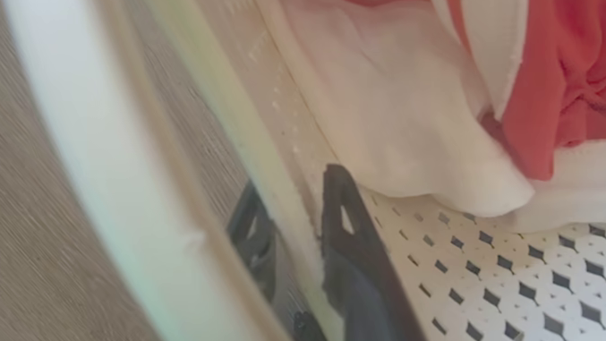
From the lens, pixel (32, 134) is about 35.2 centimeters away.
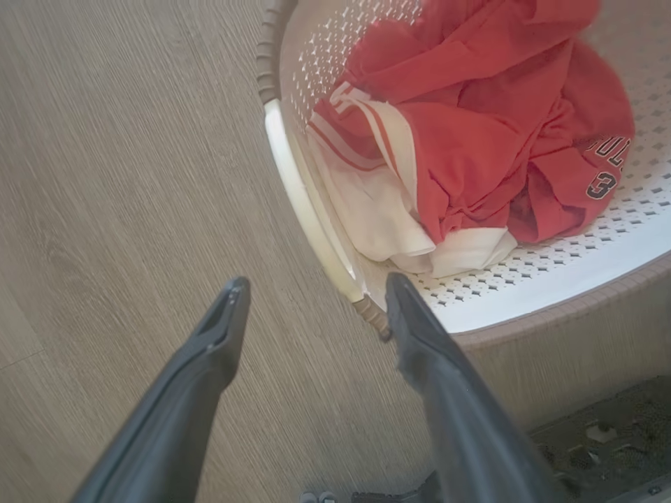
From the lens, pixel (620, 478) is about 28.0 centimeters away.
